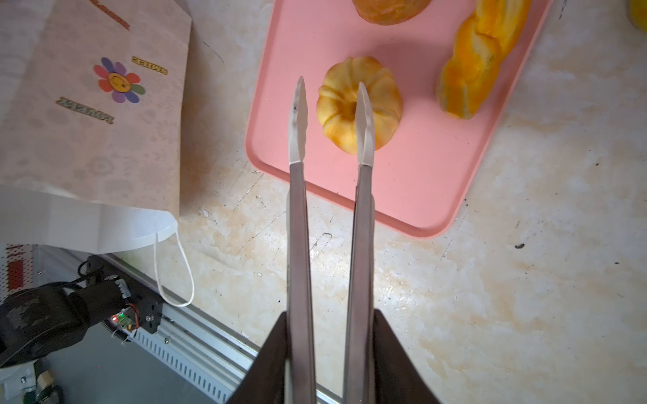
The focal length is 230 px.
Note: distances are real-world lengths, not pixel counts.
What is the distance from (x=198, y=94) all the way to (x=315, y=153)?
204 mm

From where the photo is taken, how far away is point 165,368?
0.42 m

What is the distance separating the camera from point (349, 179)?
0.27 m

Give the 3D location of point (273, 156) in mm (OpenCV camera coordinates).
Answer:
(-72, -51, 302)

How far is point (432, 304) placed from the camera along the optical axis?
26.1 centimetres

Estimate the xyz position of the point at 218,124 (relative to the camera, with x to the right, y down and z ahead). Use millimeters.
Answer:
(-159, -100, 328)

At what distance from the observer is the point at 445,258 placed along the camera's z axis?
0.822 feet

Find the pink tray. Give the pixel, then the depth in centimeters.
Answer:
(420,182), 24.8 centimeters

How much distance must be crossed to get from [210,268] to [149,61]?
27.5 centimetres

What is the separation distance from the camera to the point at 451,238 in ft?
0.81

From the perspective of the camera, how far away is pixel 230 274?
352mm

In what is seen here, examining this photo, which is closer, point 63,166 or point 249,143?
point 63,166

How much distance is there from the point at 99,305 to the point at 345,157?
0.46m

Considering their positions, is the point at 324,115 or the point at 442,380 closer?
the point at 324,115

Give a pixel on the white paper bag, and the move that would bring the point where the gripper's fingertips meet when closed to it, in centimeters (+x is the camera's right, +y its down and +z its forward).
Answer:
(88,140), offset (-21.8, -9.9, 11.2)

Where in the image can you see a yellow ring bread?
(385, 104)

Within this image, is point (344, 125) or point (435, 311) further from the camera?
point (435, 311)

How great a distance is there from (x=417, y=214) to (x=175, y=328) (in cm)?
44.9

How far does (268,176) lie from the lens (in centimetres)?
31.1

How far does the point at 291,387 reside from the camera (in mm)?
71

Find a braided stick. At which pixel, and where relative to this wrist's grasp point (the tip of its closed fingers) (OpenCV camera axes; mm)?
(469, 70), offset (126, -156, 106)
